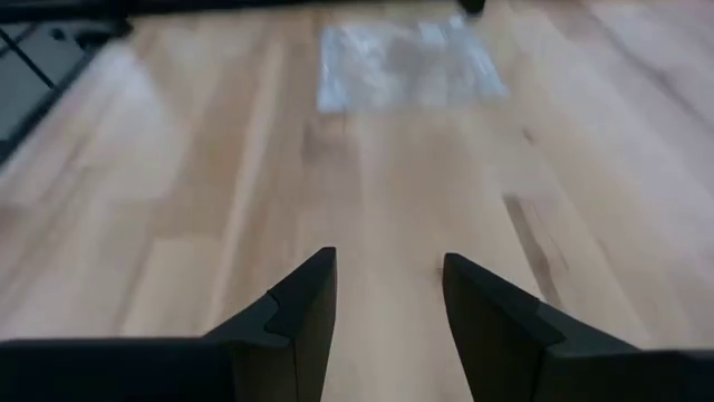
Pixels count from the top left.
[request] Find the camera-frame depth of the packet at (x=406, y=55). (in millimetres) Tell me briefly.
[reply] It's about 354 mm away.
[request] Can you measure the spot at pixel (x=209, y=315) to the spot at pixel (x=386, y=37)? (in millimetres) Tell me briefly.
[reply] ~319 mm
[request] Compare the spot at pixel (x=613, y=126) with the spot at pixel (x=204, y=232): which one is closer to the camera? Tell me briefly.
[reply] The spot at pixel (x=204, y=232), by the look of it.
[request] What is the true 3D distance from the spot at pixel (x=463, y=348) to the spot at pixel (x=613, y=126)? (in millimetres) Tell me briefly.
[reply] Estimated: 269 mm.
